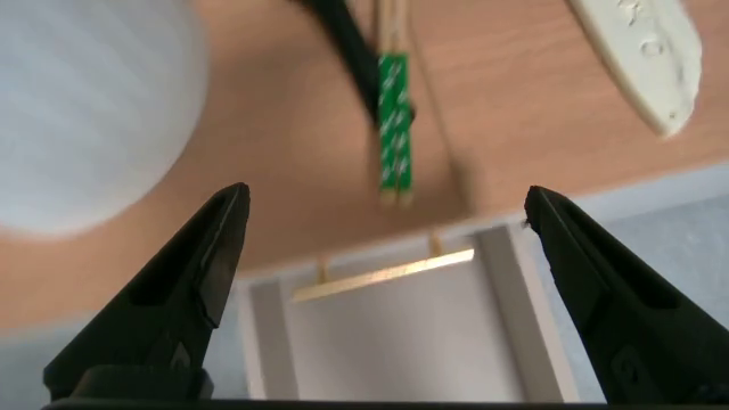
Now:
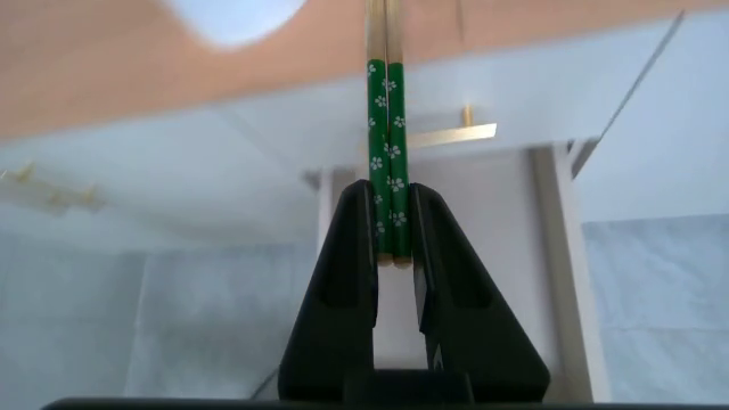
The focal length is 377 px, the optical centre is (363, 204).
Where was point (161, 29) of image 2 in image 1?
out of view
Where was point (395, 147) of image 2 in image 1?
moved
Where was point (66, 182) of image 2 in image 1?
out of view
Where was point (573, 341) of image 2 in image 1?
out of view
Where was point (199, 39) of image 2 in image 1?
out of view
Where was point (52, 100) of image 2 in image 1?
out of view
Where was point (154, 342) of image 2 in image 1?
out of view
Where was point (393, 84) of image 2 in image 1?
moved
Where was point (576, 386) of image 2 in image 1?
out of view
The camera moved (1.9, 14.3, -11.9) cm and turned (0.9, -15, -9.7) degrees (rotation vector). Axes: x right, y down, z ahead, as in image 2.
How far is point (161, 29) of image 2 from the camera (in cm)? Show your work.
Same point in image 1: out of view, so can't triangulate
Depth by eye: about 40.6 cm
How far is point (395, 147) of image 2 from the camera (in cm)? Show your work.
Same point in image 1: it moved, so can't triangulate
Depth by eye: about 14.5 cm
